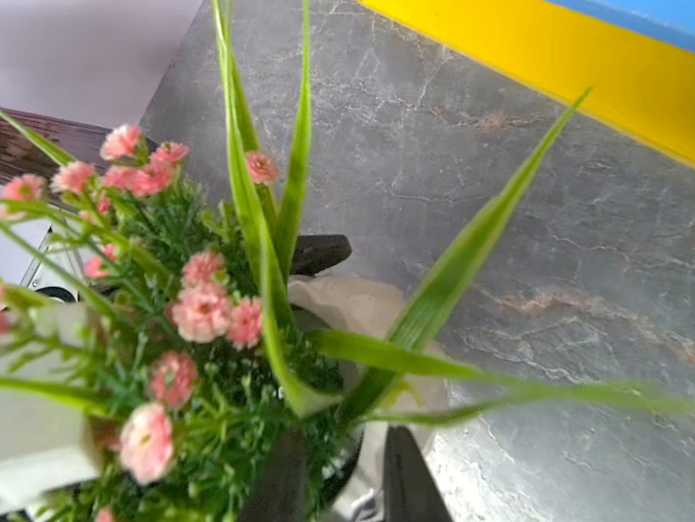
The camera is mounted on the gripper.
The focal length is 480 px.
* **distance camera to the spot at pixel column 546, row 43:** 29 cm
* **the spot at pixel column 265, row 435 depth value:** 11 cm
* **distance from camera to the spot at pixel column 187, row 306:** 10 cm
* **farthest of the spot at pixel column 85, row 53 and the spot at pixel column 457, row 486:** The spot at pixel column 85, row 53
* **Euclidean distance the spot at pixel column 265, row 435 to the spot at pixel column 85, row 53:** 59 cm
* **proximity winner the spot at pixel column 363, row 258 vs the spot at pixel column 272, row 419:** The spot at pixel column 272, row 419
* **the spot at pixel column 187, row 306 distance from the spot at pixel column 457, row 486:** 25 cm
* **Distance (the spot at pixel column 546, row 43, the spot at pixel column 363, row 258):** 18 cm
